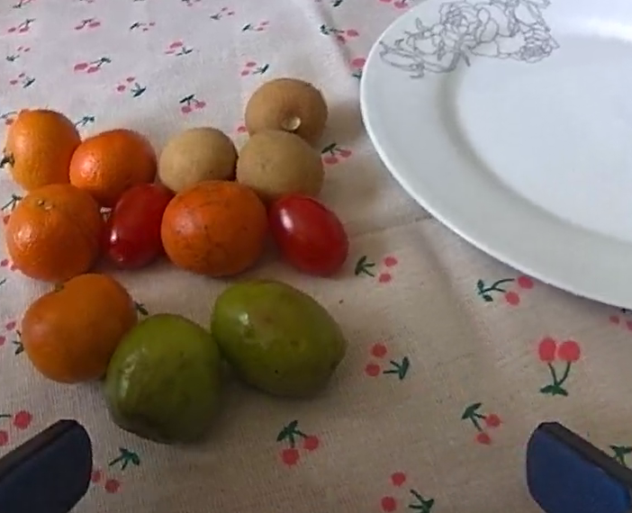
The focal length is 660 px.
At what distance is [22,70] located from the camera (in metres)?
0.299

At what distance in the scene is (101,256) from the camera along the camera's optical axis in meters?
0.210

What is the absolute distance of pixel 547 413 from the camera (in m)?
0.169

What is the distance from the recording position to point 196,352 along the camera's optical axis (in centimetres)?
16.0

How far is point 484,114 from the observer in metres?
0.247

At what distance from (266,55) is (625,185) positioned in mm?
161

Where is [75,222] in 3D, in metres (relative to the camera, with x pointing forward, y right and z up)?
(0.195, -0.073, 0.010)

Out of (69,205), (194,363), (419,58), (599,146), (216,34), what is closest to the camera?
(194,363)

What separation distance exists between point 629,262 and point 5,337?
193 millimetres

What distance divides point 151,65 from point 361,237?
140 millimetres

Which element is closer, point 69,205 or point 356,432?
point 356,432

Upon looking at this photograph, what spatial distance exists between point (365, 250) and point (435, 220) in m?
0.027

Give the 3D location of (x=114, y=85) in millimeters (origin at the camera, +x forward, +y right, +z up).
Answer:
(281, -89, 76)

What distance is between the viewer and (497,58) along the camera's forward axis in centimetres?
27.2

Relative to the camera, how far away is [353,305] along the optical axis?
0.646 feet

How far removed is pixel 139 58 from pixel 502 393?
0.221m

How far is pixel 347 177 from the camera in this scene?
0.765 ft

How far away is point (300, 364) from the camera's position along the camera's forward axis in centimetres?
16.4

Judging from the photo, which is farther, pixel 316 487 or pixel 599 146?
pixel 599 146

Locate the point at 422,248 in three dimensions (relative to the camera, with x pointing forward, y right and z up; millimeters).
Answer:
(208, 33, 2)

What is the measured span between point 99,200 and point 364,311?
3.70 inches

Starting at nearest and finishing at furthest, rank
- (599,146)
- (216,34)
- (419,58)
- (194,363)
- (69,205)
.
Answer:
(194,363), (69,205), (599,146), (419,58), (216,34)
